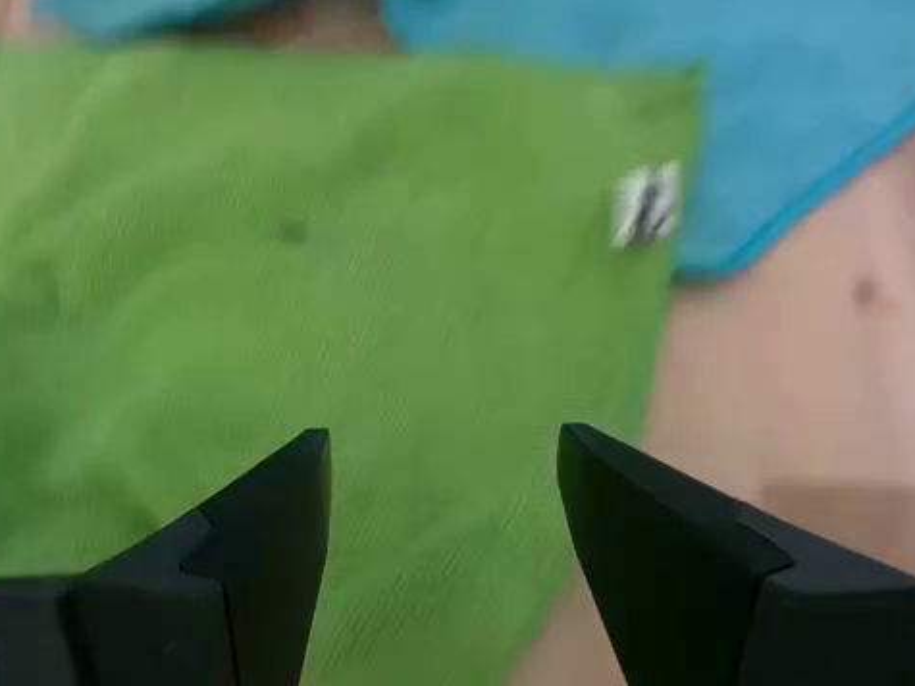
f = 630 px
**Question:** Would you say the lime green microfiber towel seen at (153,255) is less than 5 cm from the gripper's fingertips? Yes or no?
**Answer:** No

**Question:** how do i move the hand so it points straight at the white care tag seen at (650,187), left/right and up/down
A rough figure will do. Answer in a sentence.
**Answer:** Before approaching the white care tag seen at (650,187), the arm must first move 6 cm to the right and 4 cm up.

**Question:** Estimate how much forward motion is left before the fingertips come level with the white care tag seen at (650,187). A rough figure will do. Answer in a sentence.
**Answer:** The forward offset of the white care tag seen at (650,187) from the gripper's fingertips along the approach axis is 8 cm.

